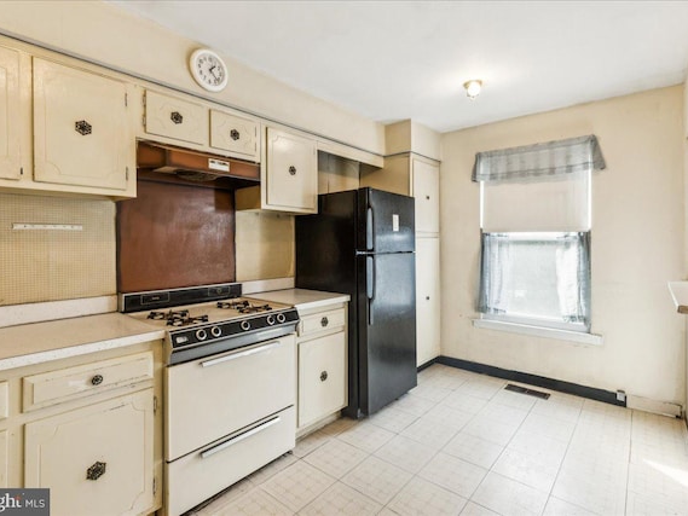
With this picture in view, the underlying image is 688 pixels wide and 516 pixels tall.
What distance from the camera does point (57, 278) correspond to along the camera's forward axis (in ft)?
6.45

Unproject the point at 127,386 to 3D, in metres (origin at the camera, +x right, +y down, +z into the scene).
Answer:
(-0.98, 0.58, 1.66)

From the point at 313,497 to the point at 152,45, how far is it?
8.71 feet

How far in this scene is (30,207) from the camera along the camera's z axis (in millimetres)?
1887

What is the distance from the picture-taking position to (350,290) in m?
2.79

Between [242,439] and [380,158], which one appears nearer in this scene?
[242,439]

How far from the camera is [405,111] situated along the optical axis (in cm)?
334

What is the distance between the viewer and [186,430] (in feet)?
5.96

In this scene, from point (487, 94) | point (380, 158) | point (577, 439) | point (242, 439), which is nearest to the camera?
point (242, 439)

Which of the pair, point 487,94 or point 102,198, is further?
point 487,94

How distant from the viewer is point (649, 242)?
278cm

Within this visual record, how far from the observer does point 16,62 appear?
1616 millimetres

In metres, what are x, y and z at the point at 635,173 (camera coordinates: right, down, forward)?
(2.35, -0.68, 2.83)

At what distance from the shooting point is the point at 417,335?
12.1 feet

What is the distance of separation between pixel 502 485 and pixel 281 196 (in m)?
2.33

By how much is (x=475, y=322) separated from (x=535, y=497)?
76.8 inches

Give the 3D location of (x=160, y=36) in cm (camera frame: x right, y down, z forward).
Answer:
(-104, -125, 206)

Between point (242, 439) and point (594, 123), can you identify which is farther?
point (594, 123)

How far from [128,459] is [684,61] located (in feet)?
13.2

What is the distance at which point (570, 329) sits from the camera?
3202 mm

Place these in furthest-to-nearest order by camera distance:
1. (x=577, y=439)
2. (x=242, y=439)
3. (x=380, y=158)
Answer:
1. (x=380, y=158)
2. (x=577, y=439)
3. (x=242, y=439)

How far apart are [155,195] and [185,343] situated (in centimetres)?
108

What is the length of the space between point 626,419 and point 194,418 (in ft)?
10.2
